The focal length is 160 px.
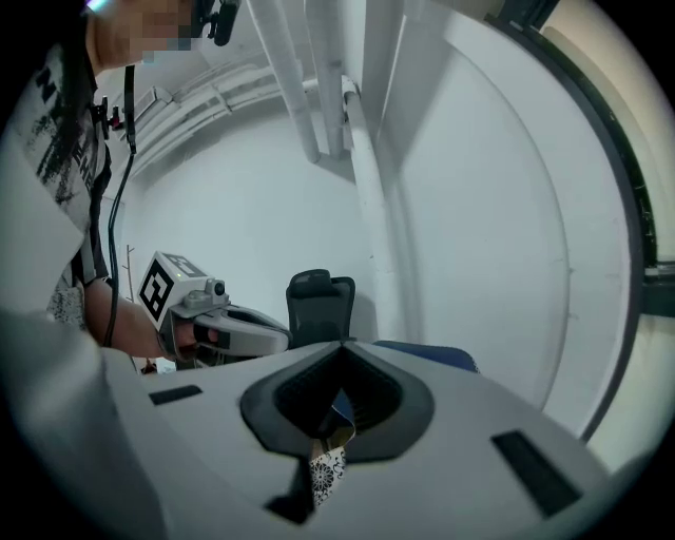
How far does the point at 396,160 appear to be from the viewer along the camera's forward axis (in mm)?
794

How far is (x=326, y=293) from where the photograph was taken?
102.8cm

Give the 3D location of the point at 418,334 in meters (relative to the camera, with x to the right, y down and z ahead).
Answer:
(0.465, 0.411, 0.852)

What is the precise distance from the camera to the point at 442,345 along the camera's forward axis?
587 mm

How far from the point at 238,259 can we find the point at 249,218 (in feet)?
1.247

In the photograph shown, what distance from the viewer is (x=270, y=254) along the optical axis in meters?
1.270

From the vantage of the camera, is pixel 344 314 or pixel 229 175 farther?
pixel 229 175

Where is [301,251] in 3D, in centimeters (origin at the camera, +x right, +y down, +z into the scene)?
(-31.5, -11.8, 125.9)

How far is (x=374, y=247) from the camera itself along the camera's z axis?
26.21 inches

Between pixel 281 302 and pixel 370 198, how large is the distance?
1048 millimetres

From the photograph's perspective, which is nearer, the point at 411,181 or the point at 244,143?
the point at 411,181

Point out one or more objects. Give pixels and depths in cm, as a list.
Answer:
- blue chair [427,353]: 34.1 cm

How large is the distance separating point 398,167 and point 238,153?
1605 mm

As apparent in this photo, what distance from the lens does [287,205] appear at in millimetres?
1267

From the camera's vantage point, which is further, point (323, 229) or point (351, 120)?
point (323, 229)

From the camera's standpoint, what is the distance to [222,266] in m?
1.291

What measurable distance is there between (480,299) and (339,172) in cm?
132.1

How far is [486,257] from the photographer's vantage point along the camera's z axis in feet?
1.090
